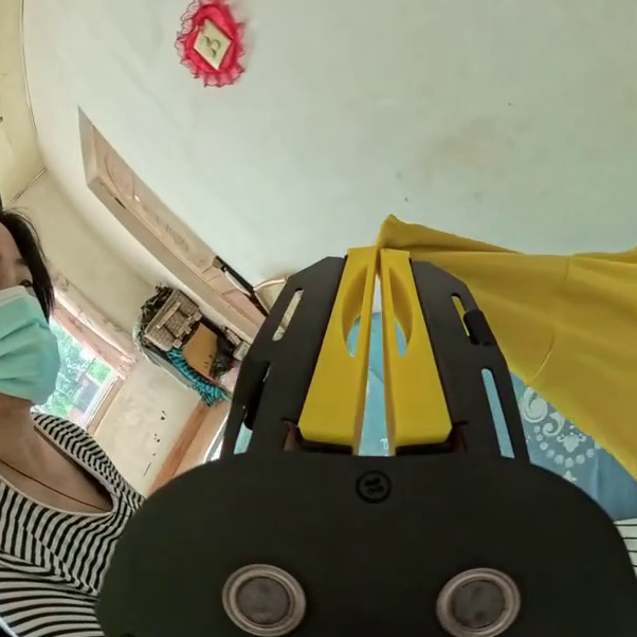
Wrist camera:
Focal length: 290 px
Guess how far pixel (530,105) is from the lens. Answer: Roughly 348 millimeters.
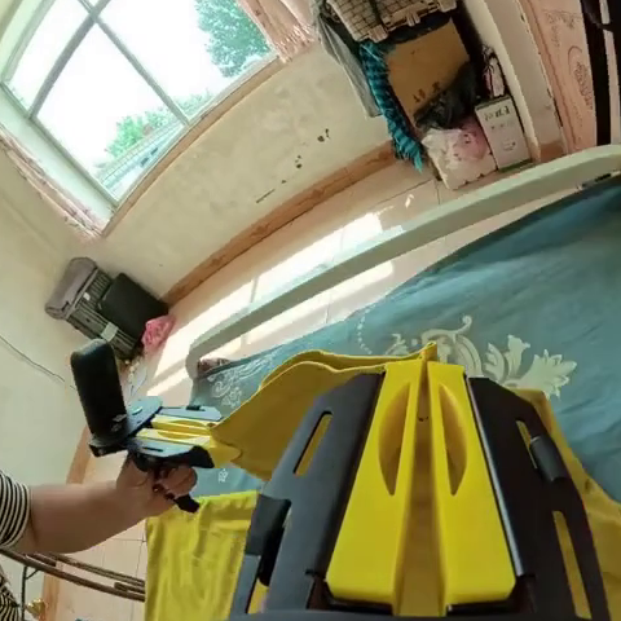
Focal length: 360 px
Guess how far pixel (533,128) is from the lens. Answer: Roughly 1314 millimeters.
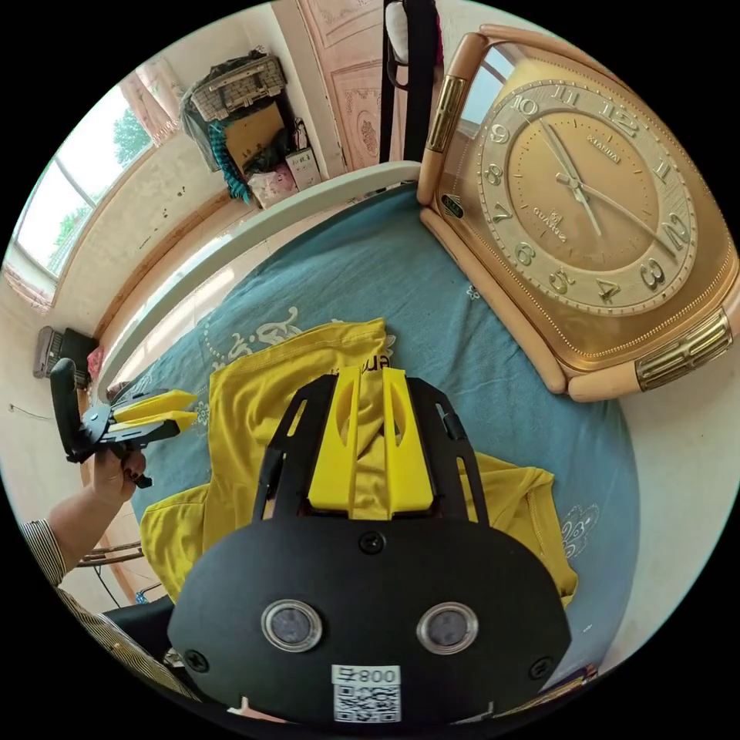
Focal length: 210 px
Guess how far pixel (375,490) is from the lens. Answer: Roughly 223 millimeters.
